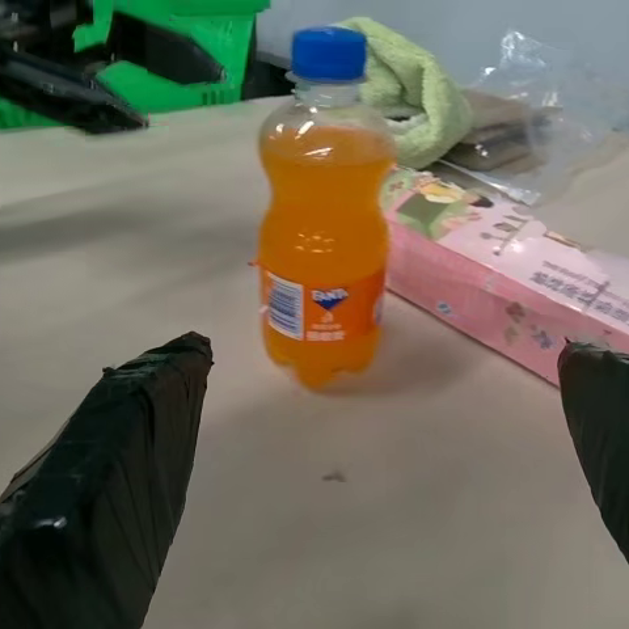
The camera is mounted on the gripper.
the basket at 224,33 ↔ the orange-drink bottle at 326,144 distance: 520 millimetres
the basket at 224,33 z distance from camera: 625 millimetres
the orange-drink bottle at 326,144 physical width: 49 millimetres
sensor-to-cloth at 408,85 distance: 473 millimetres
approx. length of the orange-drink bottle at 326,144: 158 millimetres
